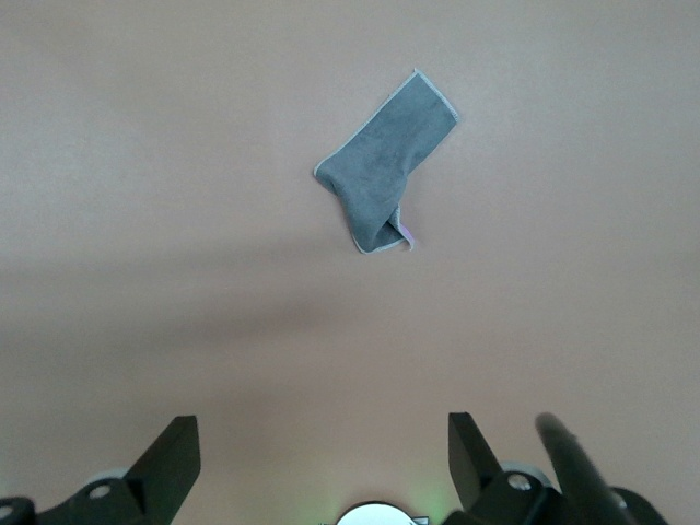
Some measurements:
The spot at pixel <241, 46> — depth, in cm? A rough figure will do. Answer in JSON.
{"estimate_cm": 56}
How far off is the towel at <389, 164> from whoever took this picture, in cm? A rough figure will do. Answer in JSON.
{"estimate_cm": 59}
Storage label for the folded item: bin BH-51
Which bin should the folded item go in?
It should go in bin BH-51.
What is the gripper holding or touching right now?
Nothing that can be seen
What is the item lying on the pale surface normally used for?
It looks like a small cloth, which is normally used for wiping or drying things.
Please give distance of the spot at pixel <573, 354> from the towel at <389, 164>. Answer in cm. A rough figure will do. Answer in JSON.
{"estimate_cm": 41}
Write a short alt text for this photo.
A small folded blue-grey cloth lies on a plain pale surface, with dark gripper parts at the bottom edge.
